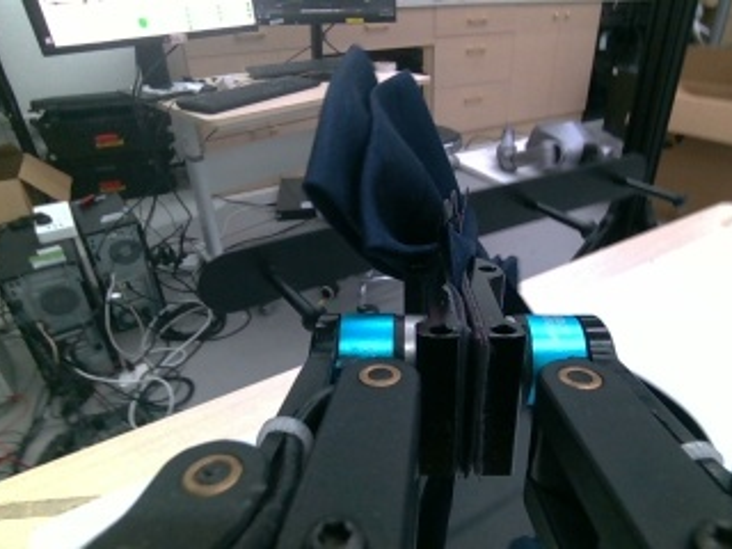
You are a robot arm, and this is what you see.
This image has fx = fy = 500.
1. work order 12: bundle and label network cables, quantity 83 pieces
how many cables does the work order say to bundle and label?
it says 83 pieces.
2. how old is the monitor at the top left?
can't tell that from the photo.
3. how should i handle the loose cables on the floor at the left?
untangle them gently and don't yank, since some may still be plugged in.
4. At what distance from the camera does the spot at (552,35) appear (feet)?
10.3 ft
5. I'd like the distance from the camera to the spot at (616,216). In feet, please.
4.7 ft
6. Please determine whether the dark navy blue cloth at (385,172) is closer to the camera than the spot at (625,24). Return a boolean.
true
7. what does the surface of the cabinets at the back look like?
they have a light, wood-toned finish.
